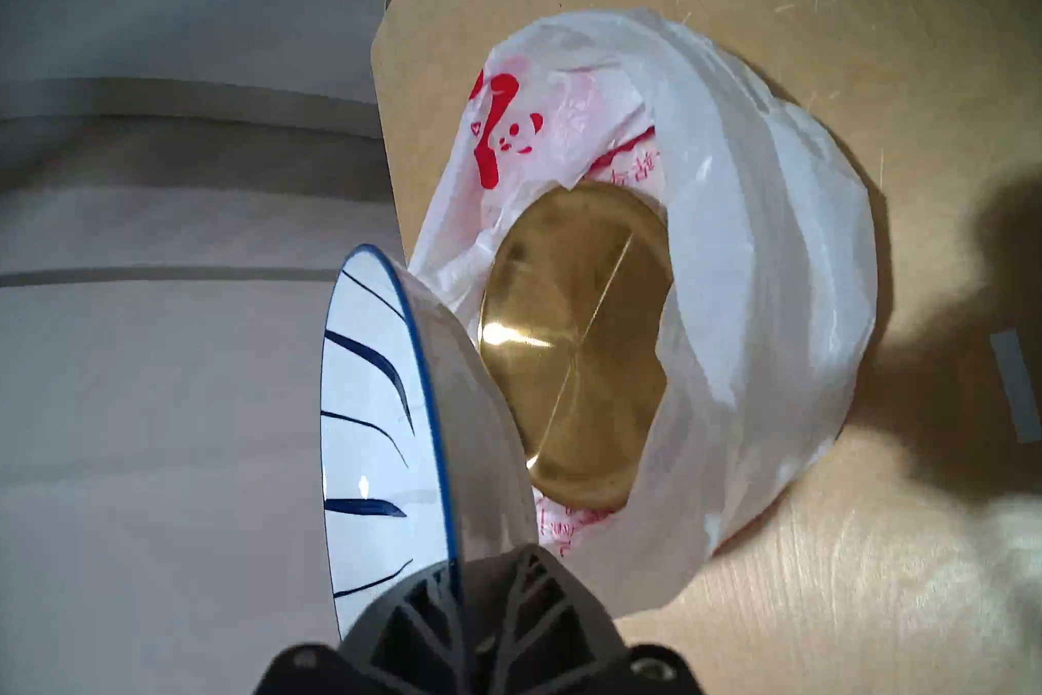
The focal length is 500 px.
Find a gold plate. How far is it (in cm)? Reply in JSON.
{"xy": [579, 281], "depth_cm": 33.8}
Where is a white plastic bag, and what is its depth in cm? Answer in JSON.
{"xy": [769, 313], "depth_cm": 15.6}
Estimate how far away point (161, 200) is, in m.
1.542
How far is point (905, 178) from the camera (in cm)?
18.0
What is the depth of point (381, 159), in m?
2.025
